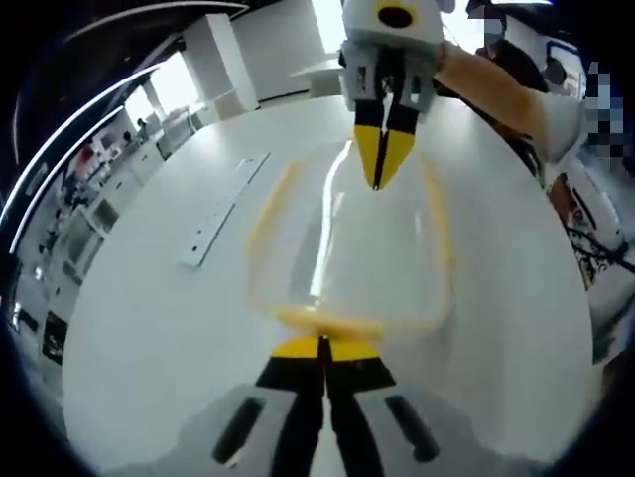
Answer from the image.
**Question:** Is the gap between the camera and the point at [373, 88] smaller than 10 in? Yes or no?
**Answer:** Yes

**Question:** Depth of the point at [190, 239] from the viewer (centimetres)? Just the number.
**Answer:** 29.4

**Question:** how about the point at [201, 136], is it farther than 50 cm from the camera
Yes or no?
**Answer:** Yes

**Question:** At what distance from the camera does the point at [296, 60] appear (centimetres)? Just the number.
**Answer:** 334.5

